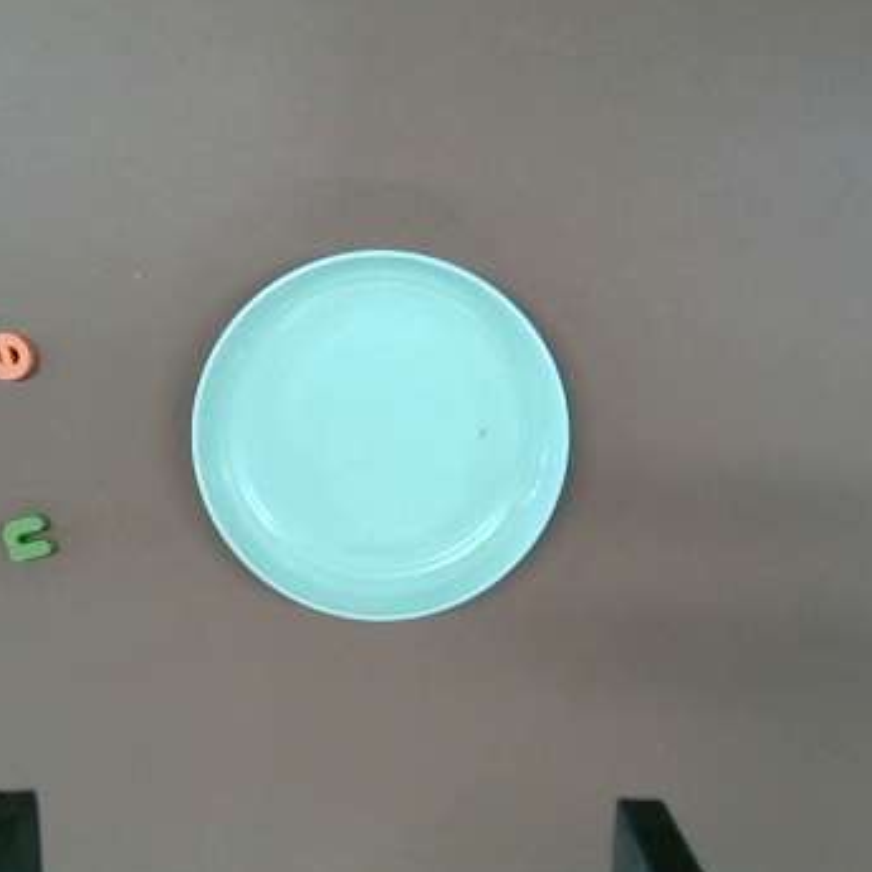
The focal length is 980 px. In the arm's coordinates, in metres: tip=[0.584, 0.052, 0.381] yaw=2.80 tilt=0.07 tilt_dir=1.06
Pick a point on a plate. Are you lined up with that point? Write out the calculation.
Plate: pixel (380, 410)
Going straight down, the gripper lands at: (382, 441)
Offset right in the image: about -0.001 m
Offset up in the image: about 0.017 m
Image right, in the arm's axes = (cos(yaw), sin(yaw)) = (cos(2.80), sin(2.80)) = (-0.942, 0.335)
Image up, in the arm's axes = (-sin(yaw), cos(yaw)) = (-0.335, -0.942)
Move = offset right * image right + offset up * image up = -0.001 * (-0.942, 0.335) + 0.017 * (-0.335, -0.942) = (-0.005, -0.016) m
Goal = tip + move = (0.584, 0.052) + (-0.005, -0.016) = (0.579, 0.036) m
Distance to move = sqrt((-0.005)^2 + (-0.016)^2) = 0.017 m
Lined up (within 0.02 m)? 0.017 < 0.02, so yes
